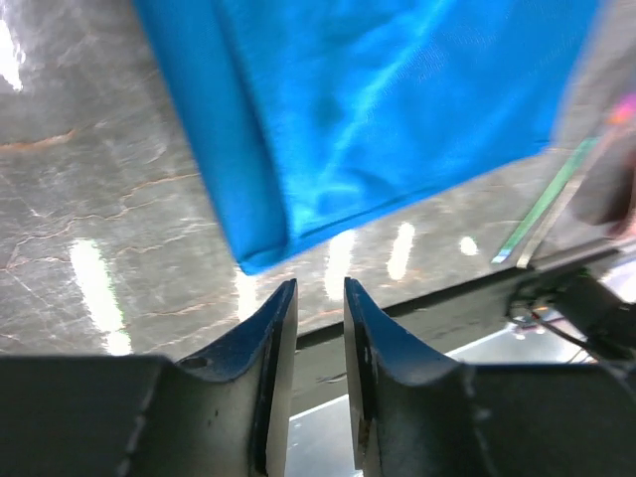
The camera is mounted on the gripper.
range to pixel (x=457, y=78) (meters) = 0.211
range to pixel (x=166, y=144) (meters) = 0.167
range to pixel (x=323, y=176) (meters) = 0.205
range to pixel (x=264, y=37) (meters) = 0.153
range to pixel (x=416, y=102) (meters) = 0.210
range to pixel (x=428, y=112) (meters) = 0.218
